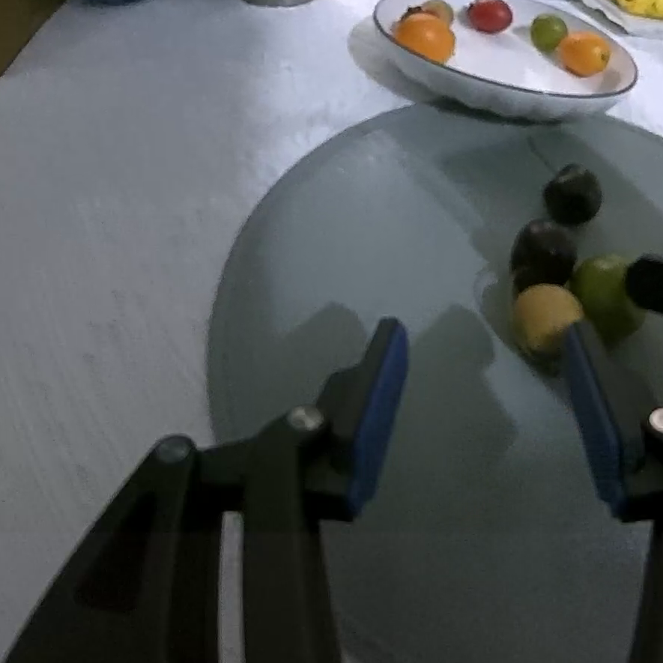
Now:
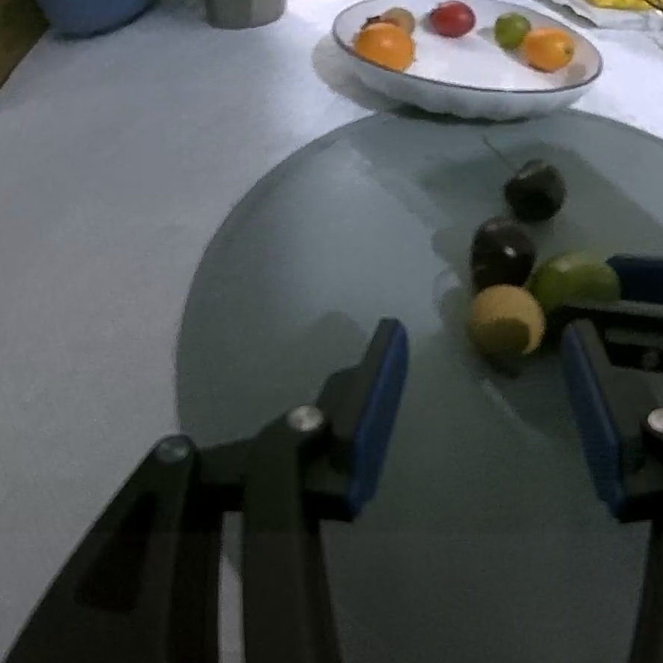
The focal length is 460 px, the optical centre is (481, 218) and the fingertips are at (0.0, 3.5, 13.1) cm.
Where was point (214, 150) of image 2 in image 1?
[248, 130]
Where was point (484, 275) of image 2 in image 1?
[526, 275]
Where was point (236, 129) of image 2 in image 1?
[269, 112]
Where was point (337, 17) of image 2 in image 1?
[377, 4]
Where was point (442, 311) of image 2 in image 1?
[483, 308]
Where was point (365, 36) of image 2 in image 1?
[407, 26]
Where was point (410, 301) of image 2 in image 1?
[448, 298]
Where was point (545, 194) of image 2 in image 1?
[583, 198]
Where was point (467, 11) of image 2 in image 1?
[504, 8]
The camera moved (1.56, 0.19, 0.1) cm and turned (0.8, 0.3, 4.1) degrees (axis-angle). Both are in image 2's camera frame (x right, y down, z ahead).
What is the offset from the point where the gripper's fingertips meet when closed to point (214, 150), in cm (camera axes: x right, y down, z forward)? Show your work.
Match in image 1: (248, 130)
Lens distortion: too large to triangulate
Depth ≈ 20.2 cm
Right of the camera ≈ -13.4 cm
Down from the camera ≈ -3.5 cm
Offset = (right, down, depth) − fingertips = (-13.4, -3.5, 20.2) − (0.0, 3.5, 13.1) = (-13.4, -7.0, 7.1) cm
Between the fingers? no
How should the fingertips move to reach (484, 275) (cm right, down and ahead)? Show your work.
Match in image 1: (526, 275)
Lens distortion: small
Without the rotation = (526, 275) rotated by (-0.8, -0.3, -4.1) degrees = (528, 278)
Parallax in x = 528 − 484 = 44 px
Pixels from centre = 528 − 481 = 47 px
Depth = (focal length × move right − pixels from centre × move ahead) ÷ parallax = (460 × 1.56 − 47 × 0.1) ÷ 44 = (717.6 − 4.7) ÷ 44 = 712.9 ÷ 44 = 16.2 cm
Right of the camera = (x − centre x) × depth ÷ focal length = (484 − 481) × 16.2 ÷ 460 = 0.1 cm
Down from the camera = (y − centre y) × depth ÷ focal length = (275 − 218) × 16.2 ÷ 460 = 2.0 cm
Offset = (right, down, depth) − fingertips = (0.1, 2.0, 16.2) − (0.0, 3.5, 13.1) = (0.1, -1.5, 3.1) cm
Between the fingers? no
